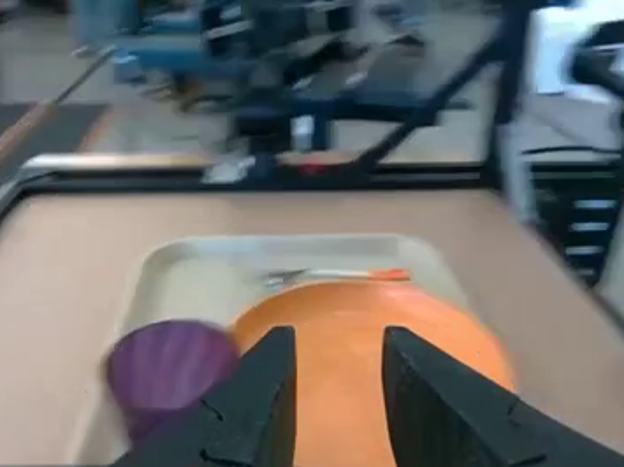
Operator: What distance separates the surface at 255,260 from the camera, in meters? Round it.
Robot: 0.69 meters
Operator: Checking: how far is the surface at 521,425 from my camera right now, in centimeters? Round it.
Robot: 7 centimeters
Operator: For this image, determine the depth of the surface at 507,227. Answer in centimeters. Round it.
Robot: 78 centimeters
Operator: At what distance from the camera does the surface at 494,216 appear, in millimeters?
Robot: 805 millimeters
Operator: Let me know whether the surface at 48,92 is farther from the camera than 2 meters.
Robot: yep
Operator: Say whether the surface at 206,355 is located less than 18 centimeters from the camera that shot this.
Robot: nope
